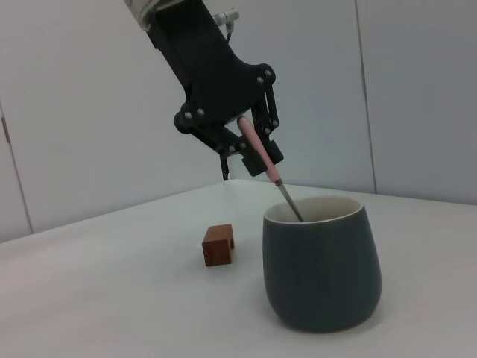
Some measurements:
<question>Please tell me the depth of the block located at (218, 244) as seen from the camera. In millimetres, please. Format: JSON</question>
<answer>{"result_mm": 543}</answer>
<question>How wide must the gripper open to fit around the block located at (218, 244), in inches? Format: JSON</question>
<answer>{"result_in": 1.5}</answer>
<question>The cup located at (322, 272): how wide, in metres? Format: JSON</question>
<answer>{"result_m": 0.093}</answer>
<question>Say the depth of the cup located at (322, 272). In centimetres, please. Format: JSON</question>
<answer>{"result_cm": 34.6}</answer>
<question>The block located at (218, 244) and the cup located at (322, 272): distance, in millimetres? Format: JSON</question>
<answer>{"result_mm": 217}</answer>
